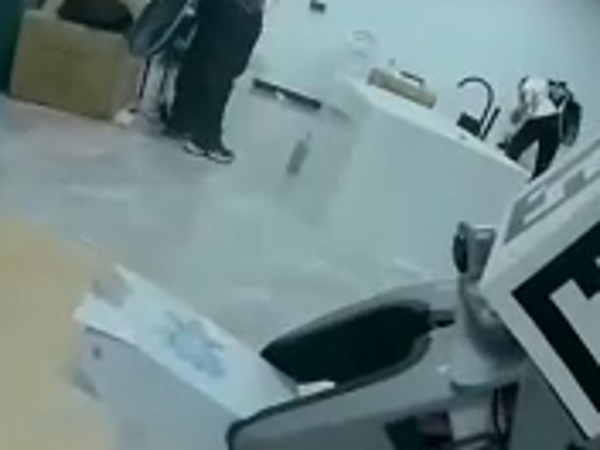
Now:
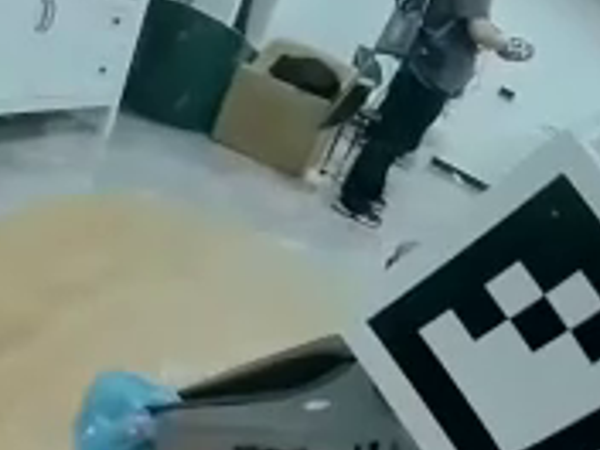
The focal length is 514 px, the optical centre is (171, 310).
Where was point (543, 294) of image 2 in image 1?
moved
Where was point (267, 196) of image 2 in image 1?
[77, 146]
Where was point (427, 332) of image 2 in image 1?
moved
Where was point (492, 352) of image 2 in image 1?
moved
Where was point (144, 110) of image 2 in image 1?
out of view
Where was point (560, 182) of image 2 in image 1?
moved
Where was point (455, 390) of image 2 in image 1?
moved
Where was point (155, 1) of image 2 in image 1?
out of view
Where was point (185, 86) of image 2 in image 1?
out of view
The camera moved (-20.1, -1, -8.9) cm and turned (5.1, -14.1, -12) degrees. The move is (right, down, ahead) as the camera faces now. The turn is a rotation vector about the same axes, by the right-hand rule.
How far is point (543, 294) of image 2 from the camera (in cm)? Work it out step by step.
In image 1: it moved, so can't triangulate
Depth by eye ≈ 8.8 cm
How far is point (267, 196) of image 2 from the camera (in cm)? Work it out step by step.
In image 1: (77, 146)
Lens distortion: too large to triangulate
Depth by eye ≈ 233.2 cm
